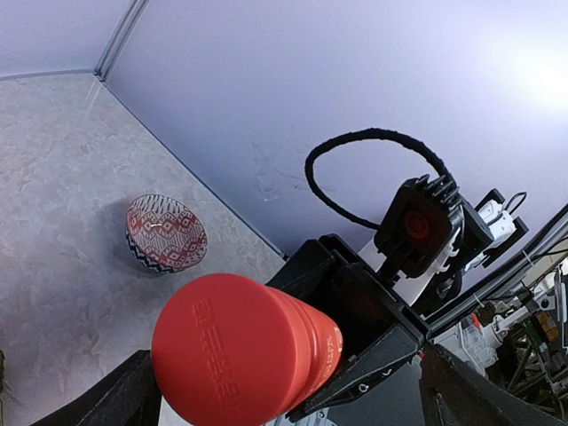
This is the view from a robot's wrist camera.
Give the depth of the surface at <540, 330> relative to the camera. ~105.5 inches
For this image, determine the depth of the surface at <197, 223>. ~17.0 inches
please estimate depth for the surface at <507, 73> ~17.4 inches
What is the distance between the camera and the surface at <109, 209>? ~15.8 inches
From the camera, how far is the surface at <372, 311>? ~6.9 inches
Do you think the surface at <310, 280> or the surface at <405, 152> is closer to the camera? The surface at <310, 280>
